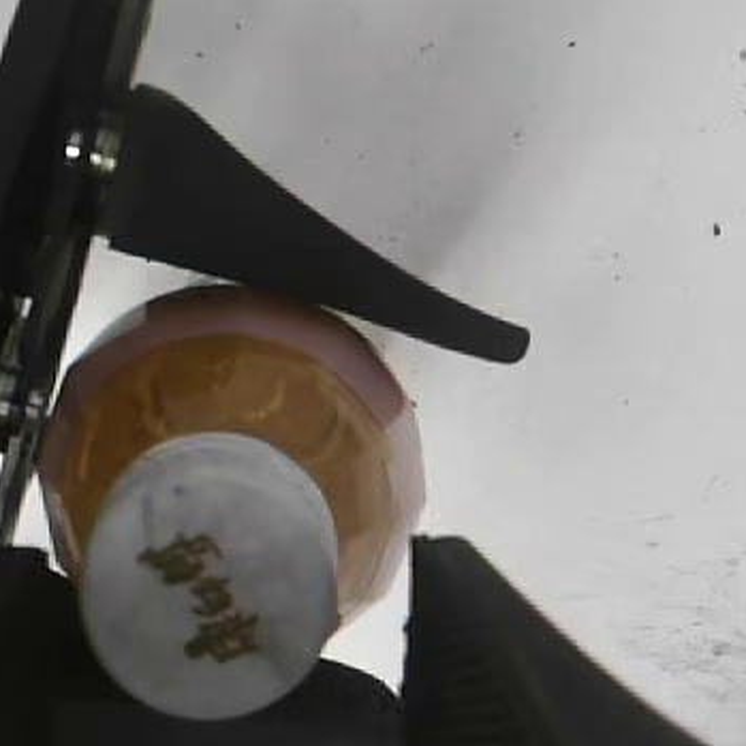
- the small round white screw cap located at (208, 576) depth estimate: 0.112 m
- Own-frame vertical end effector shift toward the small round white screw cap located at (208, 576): Up
